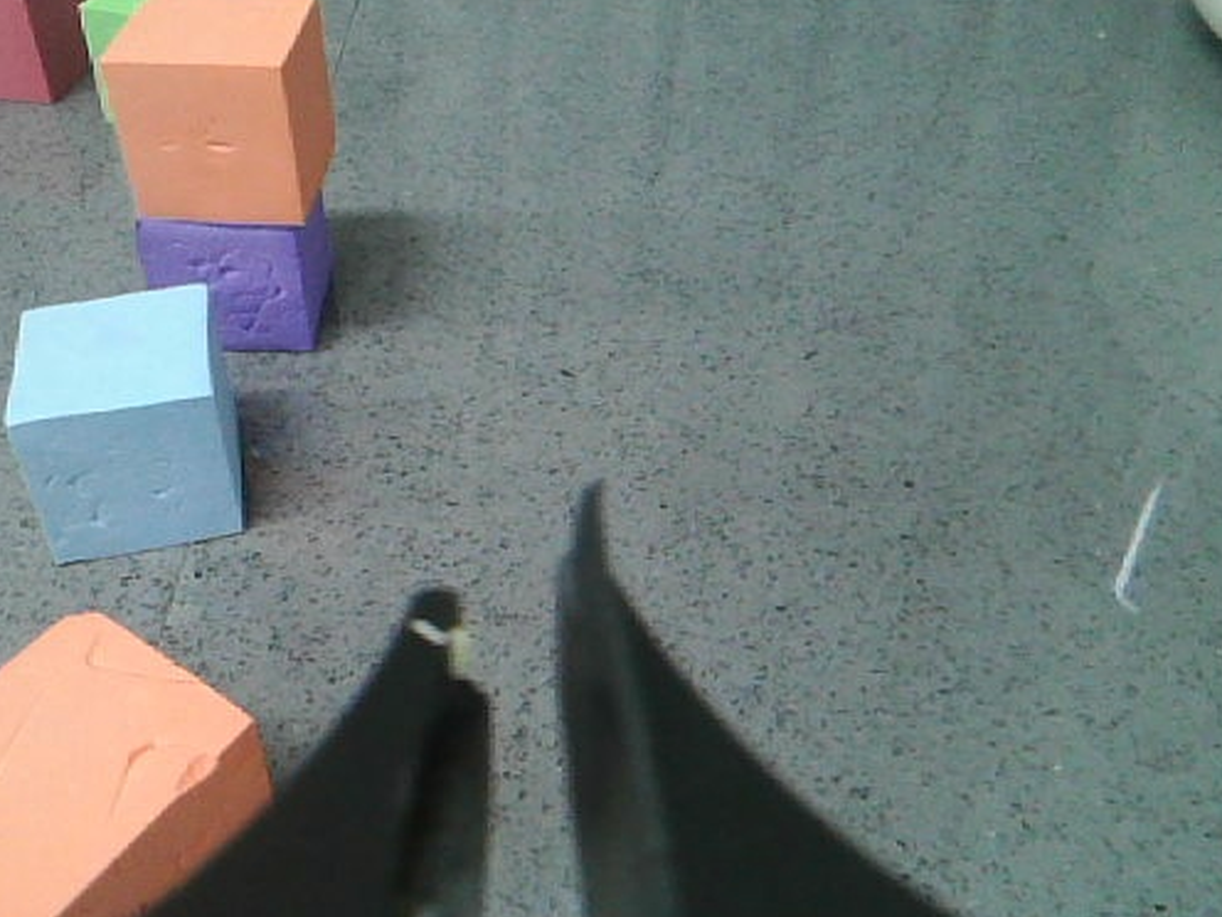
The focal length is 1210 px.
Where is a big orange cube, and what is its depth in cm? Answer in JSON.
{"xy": [220, 92], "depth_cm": 39.9}
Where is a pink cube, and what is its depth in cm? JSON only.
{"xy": [1, 1], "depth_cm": 59.6}
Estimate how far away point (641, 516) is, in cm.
39.9
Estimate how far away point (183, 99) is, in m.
0.402
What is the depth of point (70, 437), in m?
0.359
